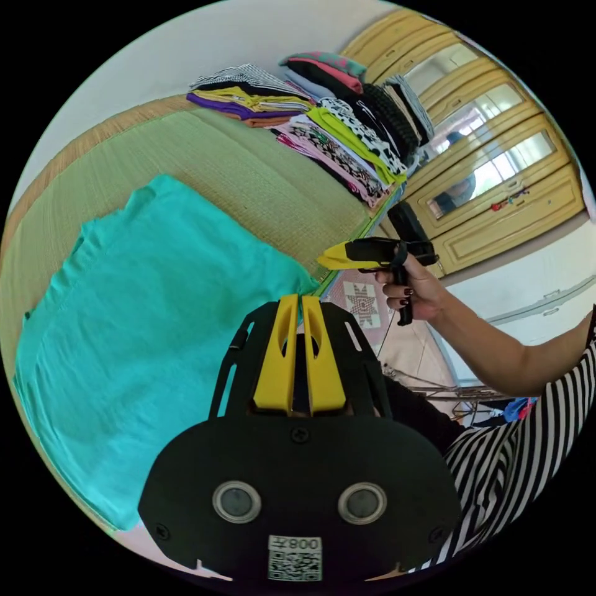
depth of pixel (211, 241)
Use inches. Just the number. 9.2
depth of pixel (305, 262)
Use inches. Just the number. 13.9
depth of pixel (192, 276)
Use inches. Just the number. 8.4
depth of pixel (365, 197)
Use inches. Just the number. 19.7
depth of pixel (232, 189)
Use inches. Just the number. 12.6
